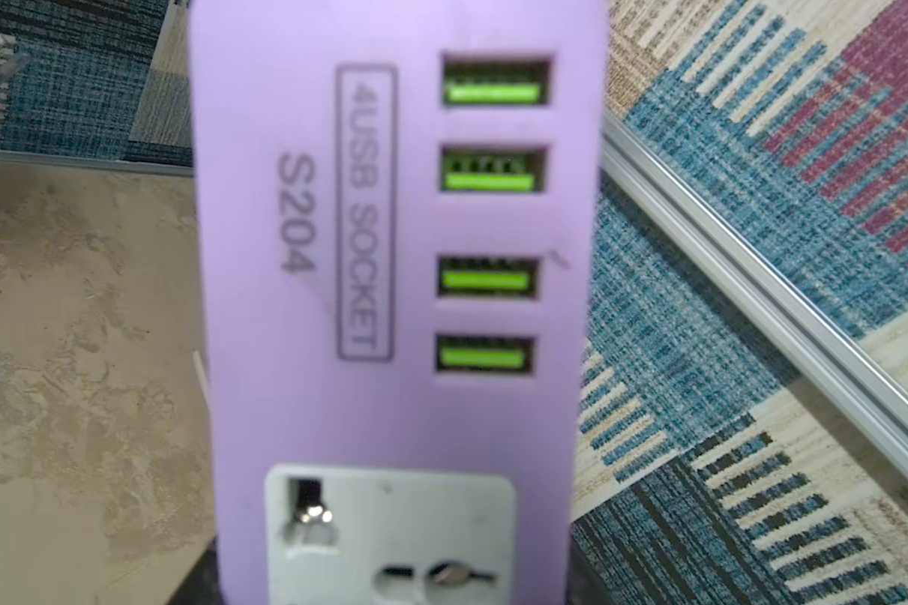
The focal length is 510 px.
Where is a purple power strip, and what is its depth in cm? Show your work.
Position in the image: (331, 30)
Opposite edges: (206, 325), (584, 325)
Size in the image = 584 - 206 = 378 px
Actual size ≈ 4.6 cm
Depth = focal length * actual size / size in the image = 510 * 4.6 / 378 = 6.2 cm
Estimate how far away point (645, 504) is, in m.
0.426
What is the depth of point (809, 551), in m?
0.352
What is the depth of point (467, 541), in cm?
6.5
